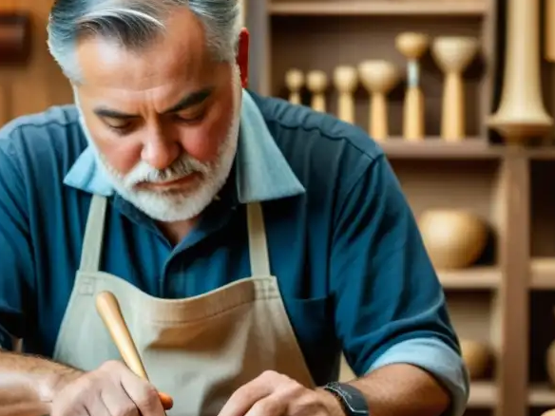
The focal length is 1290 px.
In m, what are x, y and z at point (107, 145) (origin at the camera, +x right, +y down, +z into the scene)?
(-0.27, -0.10, 2.09)

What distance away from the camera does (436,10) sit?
4.27 meters

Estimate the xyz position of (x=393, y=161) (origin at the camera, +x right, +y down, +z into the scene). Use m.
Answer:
(0.40, -0.16, 4.47)

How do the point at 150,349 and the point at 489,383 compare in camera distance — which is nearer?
the point at 150,349

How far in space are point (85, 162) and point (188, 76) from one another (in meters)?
0.37

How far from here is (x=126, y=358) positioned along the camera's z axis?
1977 mm

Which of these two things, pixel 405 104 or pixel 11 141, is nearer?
pixel 11 141

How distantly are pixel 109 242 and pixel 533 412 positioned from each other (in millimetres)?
2452

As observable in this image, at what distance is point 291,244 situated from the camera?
232cm

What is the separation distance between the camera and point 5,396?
79.7 inches

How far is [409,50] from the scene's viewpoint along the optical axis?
434 centimetres

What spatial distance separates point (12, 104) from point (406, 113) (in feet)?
4.62

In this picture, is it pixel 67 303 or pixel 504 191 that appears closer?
pixel 67 303

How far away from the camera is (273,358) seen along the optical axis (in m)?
2.31

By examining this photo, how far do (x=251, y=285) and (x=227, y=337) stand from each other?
101 mm

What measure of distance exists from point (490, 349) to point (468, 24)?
1.12m

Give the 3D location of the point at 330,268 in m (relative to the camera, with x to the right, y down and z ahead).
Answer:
(0.10, 0.11, 2.33)

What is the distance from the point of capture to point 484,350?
433cm

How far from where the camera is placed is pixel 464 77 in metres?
4.48

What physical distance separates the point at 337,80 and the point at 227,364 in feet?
7.41

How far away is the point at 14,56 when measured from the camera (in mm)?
4557
